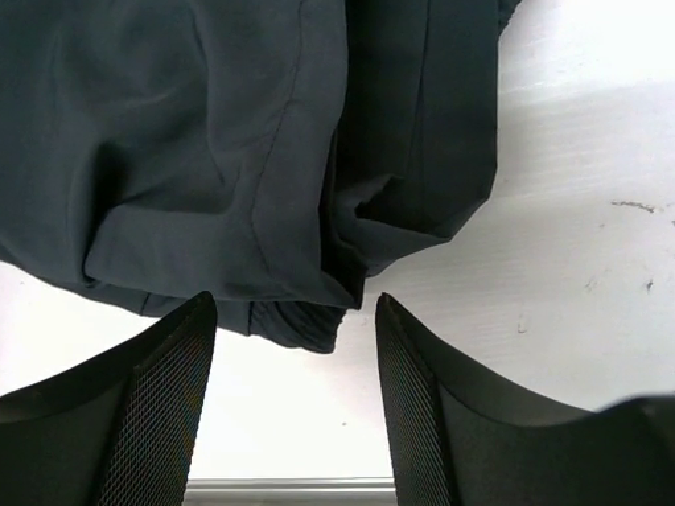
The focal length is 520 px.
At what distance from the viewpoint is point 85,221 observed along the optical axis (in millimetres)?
202

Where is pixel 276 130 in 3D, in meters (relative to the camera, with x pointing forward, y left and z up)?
(0.159, 0.019, 0.038)

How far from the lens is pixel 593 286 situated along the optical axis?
0.721 ft

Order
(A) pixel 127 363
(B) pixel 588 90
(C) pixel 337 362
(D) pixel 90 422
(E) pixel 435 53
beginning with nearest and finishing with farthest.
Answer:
(D) pixel 90 422 < (A) pixel 127 363 < (E) pixel 435 53 < (B) pixel 588 90 < (C) pixel 337 362

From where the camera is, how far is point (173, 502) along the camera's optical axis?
0.340 feet

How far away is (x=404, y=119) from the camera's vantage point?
0.571 feet

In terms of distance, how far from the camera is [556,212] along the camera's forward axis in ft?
0.69

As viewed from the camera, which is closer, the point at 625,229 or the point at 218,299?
the point at 218,299

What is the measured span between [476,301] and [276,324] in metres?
0.09

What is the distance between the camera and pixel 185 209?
0.19 m

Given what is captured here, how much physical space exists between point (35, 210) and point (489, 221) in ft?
0.63

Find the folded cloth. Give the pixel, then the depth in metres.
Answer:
[197, 93], 0.184 metres

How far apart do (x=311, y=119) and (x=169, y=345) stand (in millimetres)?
83

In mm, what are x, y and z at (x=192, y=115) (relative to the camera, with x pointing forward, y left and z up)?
(189, 54, 51)

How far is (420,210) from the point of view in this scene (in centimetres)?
18.4

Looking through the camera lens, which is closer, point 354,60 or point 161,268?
point 354,60

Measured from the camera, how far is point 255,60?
15.9 cm

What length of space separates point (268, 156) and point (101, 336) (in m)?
0.19
